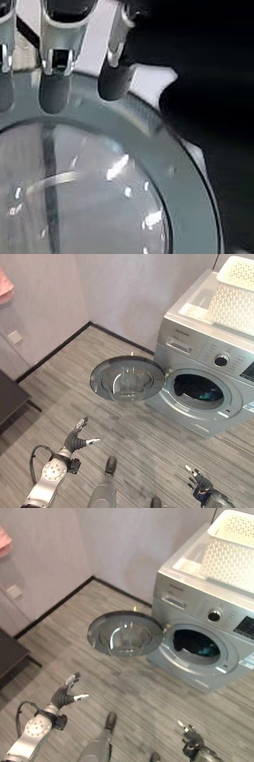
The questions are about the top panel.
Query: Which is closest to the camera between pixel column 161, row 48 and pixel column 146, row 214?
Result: Pretty sure it's pixel column 161, row 48.
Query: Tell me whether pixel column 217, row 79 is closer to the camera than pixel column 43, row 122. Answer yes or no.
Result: yes
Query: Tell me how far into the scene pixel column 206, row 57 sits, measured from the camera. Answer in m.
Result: It's roughly 0.066 m from the lens.
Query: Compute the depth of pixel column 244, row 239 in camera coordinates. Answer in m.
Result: 0.076 m or so.
